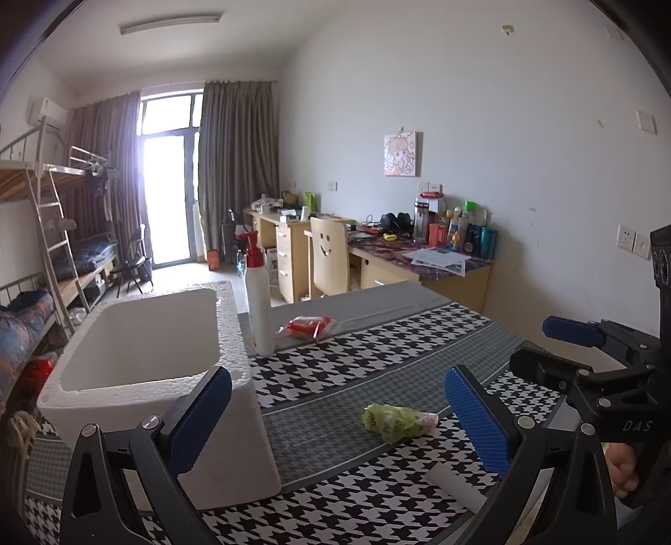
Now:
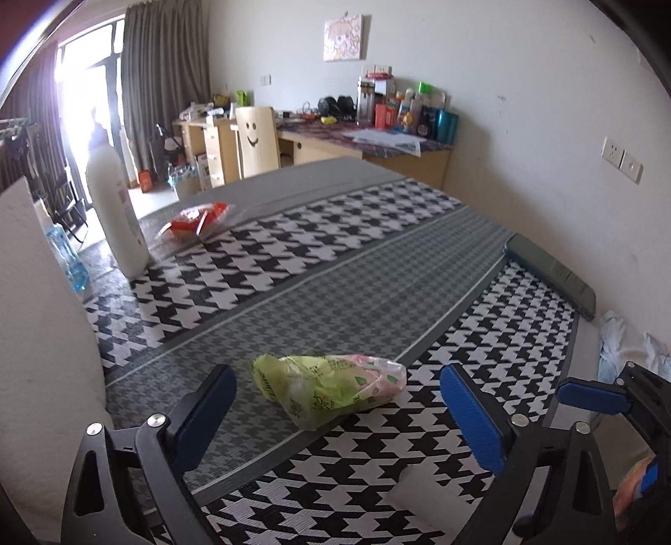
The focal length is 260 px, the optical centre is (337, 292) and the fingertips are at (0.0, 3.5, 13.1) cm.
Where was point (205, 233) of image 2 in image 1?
[318, 337]
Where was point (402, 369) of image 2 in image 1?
[437, 416]
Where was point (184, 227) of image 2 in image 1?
[302, 330]
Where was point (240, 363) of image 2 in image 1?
[351, 412]
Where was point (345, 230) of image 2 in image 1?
[408, 344]
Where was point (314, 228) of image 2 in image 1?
[388, 342]
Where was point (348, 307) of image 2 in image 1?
[409, 389]
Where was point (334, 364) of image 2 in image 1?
[405, 410]
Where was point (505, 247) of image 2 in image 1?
[514, 352]
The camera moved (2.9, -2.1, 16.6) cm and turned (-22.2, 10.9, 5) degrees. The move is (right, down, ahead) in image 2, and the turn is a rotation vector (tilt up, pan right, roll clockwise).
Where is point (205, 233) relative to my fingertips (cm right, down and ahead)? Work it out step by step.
In image 1: (318, 337)
Lens distortion: too large to triangulate
Depth ≈ 25.1 cm
Right of the camera ≈ -14.4 cm
Down from the camera ≈ -6.5 cm
Offset = (right, down, depth) - fingertips = (-14.4, -6.5, 25.1) - (0.0, 3.5, 13.1) = (-14.4, -10.0, 12.0) cm
Between the fingers? no
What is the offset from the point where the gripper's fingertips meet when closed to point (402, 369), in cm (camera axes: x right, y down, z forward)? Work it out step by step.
In image 1: (437, 416)
Lens distortion: too large to triangulate
Depth ≈ 13.7 cm
Right of the camera ≈ 3.6 cm
Down from the camera ≈ 4.3 cm
Offset = (right, down, depth) - fingertips = (3.6, 4.3, 13.7) - (0.0, 3.5, 13.1) = (3.6, 0.8, 0.6) cm
Between the fingers? maybe
